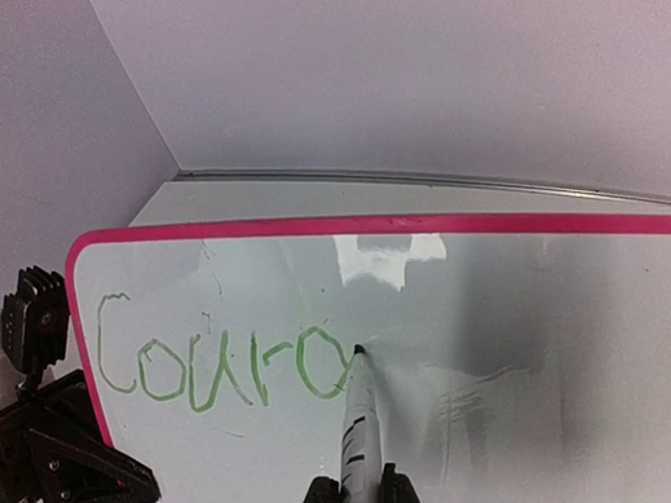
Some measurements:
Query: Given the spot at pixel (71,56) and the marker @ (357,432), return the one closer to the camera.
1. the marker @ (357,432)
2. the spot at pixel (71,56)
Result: 1
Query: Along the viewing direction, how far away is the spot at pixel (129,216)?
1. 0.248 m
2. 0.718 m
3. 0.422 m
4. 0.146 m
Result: 2
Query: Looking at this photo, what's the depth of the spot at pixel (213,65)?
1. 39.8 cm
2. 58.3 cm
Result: 2
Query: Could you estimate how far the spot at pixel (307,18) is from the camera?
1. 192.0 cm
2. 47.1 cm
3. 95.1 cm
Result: 2
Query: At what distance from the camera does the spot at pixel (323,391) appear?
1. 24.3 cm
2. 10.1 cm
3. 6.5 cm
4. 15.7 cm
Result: 4
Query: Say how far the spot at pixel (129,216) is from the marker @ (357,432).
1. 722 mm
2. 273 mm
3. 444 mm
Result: 1
